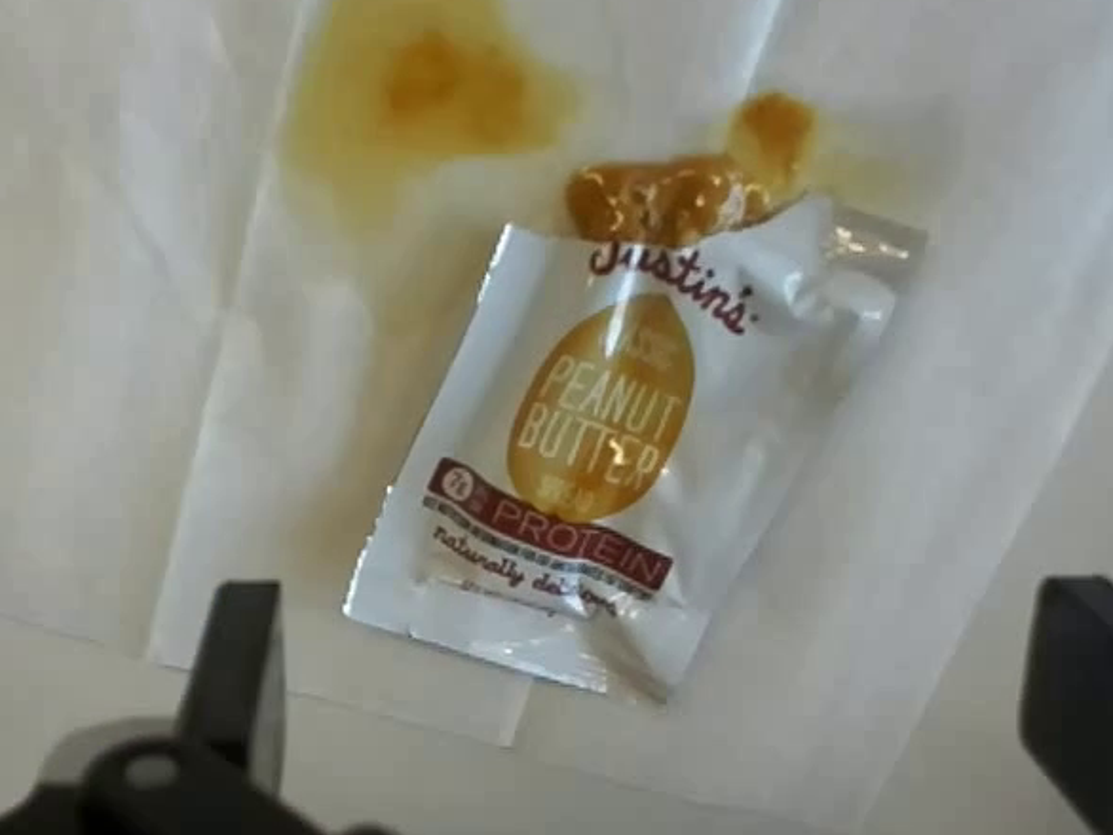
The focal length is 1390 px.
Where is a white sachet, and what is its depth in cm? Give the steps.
Position in the image: (584, 577)
Endpoints: (459, 347), (790, 494)
Size in pixels = sqrt((790 - 459)^2 + (494 - 347)^2) = 362 px
Physical size: about 7.3 cm
Distance = focal length * physical size / size in pixels = 1390 * 7.3 / 362 = 28.0 cm
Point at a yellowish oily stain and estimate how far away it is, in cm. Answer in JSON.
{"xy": [413, 90], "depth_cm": 26.0}
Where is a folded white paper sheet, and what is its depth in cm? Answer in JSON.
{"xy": [33, 331], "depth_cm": 28.8}
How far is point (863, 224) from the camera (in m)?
0.26
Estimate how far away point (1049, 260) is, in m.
0.26
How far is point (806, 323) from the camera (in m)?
0.27
